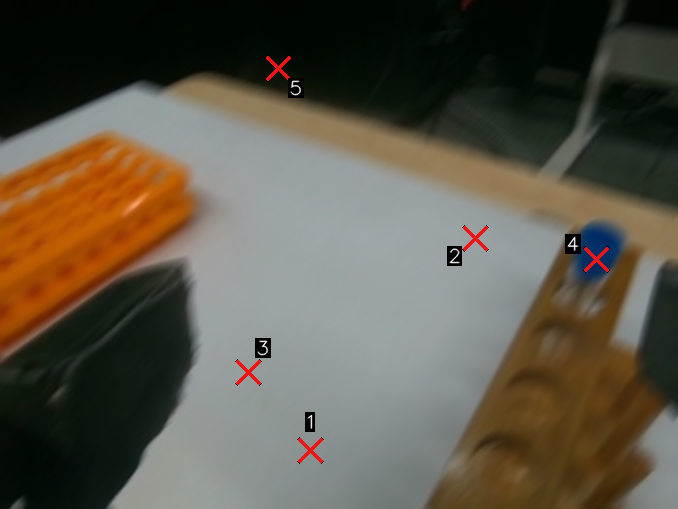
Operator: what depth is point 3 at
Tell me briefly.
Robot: 287 mm from the camera.
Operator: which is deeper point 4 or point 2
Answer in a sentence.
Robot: It's point 2.
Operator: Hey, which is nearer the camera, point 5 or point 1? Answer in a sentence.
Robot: Point 1 is closest.
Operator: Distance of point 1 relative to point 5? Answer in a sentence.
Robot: It's about 1571 mm.
